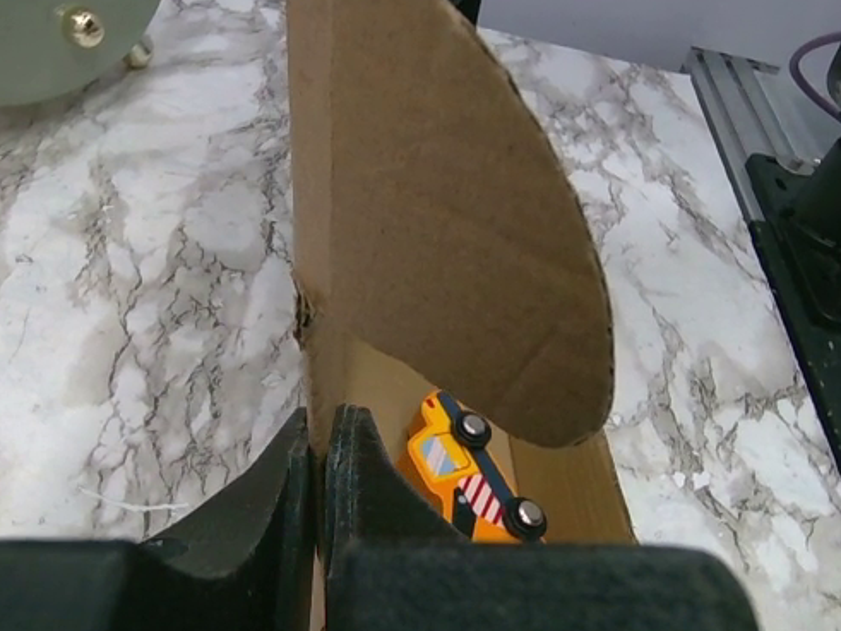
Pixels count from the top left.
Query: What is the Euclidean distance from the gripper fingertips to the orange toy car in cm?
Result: 11.8
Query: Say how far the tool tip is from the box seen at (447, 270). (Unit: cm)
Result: 5.8
